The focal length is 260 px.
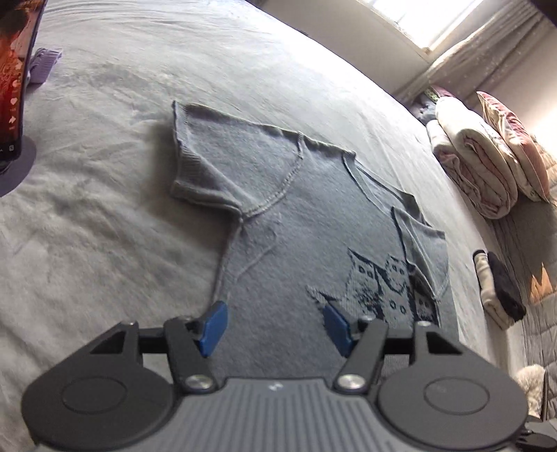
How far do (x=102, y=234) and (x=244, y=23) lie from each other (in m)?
0.934

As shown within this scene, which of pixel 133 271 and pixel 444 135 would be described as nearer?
pixel 133 271

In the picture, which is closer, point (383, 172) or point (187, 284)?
point (187, 284)

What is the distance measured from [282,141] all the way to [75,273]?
29.5 cm

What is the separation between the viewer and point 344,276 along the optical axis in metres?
0.261

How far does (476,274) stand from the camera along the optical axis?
532mm

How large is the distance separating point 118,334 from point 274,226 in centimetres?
19.0

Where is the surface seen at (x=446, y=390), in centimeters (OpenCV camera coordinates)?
(4.4, 3.6, 4.8)

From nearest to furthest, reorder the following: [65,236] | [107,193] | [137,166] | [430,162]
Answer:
1. [65,236]
2. [107,193]
3. [137,166]
4. [430,162]

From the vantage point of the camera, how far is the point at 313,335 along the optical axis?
0.211 metres

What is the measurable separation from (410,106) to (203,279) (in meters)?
2.316

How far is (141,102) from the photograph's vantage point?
24.7cm

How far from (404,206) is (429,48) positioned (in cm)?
228.8

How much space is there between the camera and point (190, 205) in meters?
0.216

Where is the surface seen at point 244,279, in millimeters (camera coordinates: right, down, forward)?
(-23, 26, 210)

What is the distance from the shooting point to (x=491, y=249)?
0.744 m

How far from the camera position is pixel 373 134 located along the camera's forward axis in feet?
1.898

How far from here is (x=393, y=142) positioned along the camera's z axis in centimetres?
64.0

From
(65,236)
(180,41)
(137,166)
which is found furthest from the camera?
(180,41)

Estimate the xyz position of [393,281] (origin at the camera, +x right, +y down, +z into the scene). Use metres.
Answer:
(0.149, 0.044, 0.302)

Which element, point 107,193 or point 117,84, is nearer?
point 107,193

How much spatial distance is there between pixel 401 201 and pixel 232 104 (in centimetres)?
33.9

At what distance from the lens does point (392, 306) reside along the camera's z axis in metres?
0.279
